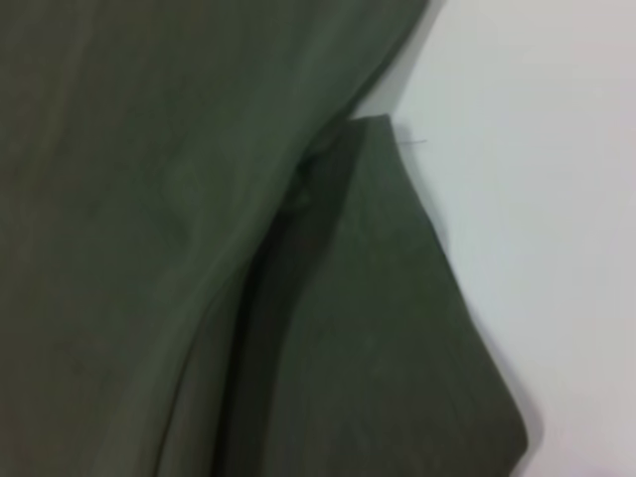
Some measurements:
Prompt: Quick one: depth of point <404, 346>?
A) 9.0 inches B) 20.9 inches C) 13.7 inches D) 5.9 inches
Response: A)

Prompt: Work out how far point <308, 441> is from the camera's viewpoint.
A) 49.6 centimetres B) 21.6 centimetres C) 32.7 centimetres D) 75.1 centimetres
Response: B)

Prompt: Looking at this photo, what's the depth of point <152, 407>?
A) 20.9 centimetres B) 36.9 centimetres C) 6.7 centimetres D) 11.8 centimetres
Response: A)

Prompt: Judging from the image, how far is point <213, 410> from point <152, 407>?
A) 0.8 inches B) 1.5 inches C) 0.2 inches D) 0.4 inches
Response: A)

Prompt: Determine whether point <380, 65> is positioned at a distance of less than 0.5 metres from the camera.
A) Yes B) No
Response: A)

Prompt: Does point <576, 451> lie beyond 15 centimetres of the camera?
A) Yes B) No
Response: A)

